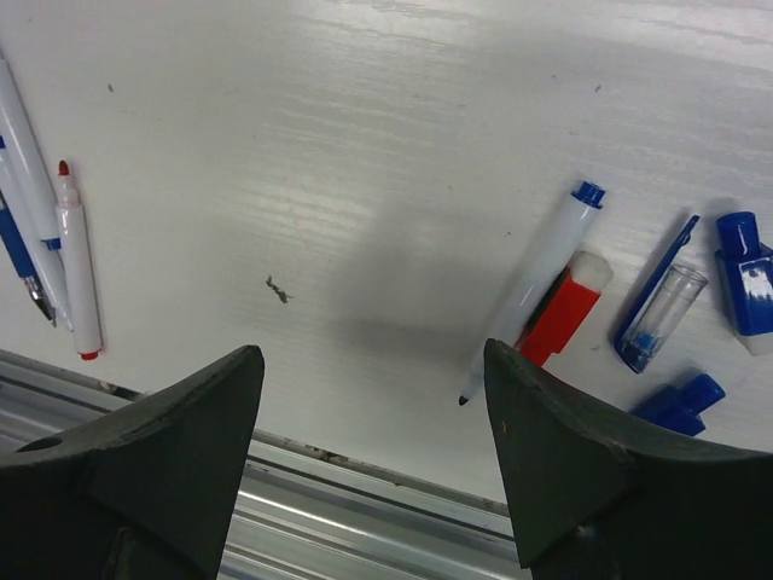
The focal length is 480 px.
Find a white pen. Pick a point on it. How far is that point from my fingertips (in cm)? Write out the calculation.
Where the fingertips would meet: pixel (371, 355), depth ≈ 14.9 cm
White pen: pixel (76, 256), depth ≈ 19.6 cm
Ahead = object depth − fingertip depth = 19.6 − 14.9 = 4.7 cm
Right of the fingertips ≈ -12.4 cm
Down from the fingertips ≈ -3.4 cm
Total distance = √(ahead² + right² + down²) = √(4.7² + (-12.4)² + (-3.4)²) = 13.7 cm
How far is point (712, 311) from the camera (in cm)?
14.3
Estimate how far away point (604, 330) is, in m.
0.154
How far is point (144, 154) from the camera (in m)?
0.173
